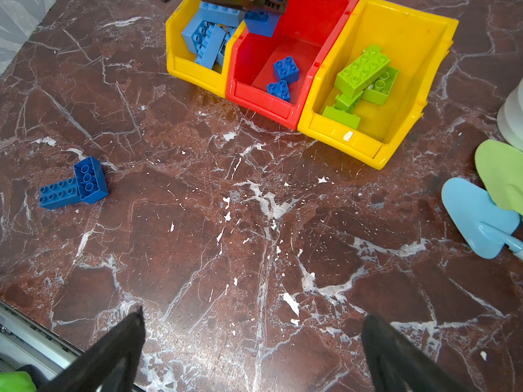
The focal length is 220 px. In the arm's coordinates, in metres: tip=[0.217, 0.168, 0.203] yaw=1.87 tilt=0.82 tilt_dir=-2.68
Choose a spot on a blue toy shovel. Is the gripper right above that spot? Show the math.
Blue toy shovel: at (485, 223)
Going straight down, the gripper lands at: (273, 295)
Gap right in the picture ≈ 0.254 m
Gap up in the picture ≈ 0.074 m
Picture right, in the arm's axes = (cos(yaw), sin(yaw)) = (cos(1.87), sin(1.87)) = (-0.295, 0.956)
Picture up, in the arm's axes = (-sin(yaw), cos(yaw)) = (-0.956, -0.295)
Move = gap right × picture right + gap up × picture up = 0.254 × (-0.295, 0.956) + 0.074 × (-0.956, -0.295) = (-0.146, 0.221) m
Goal = tip + move = (0.217, 0.168) + (-0.146, 0.221) = (0.071, 0.389) m
Length of the move = √((-0.146)² + 0.221²) = 0.265 m
Lined up (within 0.02 m)? 0.265 ≥ 0.02, so no
